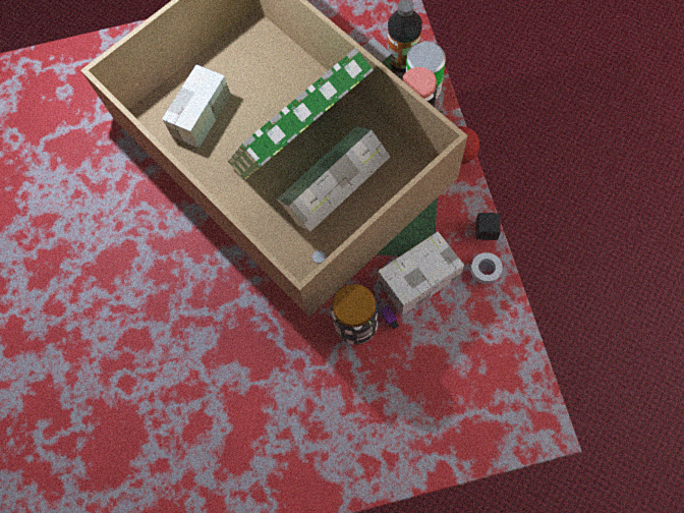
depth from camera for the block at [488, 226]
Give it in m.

1.33

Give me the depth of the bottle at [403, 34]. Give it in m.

1.38

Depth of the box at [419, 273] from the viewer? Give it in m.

1.27

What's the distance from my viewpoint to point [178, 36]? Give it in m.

1.45

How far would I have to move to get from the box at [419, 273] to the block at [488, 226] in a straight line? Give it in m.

0.17

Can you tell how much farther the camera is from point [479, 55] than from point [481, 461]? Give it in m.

1.29

